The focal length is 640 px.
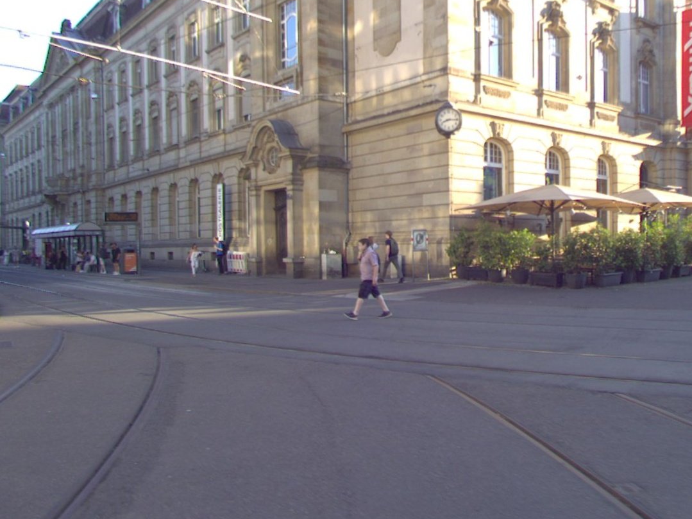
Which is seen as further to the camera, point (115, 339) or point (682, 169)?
point (682, 169)

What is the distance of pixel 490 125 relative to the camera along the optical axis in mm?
23958

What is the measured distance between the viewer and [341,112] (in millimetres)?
27847

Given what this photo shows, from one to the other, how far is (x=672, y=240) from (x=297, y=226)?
593 inches

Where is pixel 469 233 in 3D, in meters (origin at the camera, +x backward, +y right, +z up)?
(-21.59, 4.23, 0.85)

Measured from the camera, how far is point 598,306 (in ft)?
44.0

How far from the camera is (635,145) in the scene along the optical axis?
29.9 metres

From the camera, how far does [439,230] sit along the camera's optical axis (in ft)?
75.6

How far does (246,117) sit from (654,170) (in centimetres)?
2109

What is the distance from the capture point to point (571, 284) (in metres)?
18.0

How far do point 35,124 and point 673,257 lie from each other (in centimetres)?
7286

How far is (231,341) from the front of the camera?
1045cm

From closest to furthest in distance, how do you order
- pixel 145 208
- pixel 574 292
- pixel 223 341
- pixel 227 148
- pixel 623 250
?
pixel 223 341 < pixel 574 292 < pixel 623 250 < pixel 227 148 < pixel 145 208

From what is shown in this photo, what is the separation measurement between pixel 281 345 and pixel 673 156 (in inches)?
1131

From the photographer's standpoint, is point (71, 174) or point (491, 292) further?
point (71, 174)

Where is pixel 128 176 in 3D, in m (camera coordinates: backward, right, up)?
(-48.28, -15.51, 5.89)

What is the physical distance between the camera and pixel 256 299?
58.9 feet

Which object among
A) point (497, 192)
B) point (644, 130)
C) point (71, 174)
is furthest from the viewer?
point (71, 174)

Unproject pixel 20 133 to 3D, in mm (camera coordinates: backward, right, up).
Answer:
(-82392, -38987, 14882)

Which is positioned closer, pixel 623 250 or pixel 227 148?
pixel 623 250

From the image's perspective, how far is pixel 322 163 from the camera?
27.1m

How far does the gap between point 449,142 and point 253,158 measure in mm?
10984

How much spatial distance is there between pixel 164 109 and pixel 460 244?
2762 centimetres
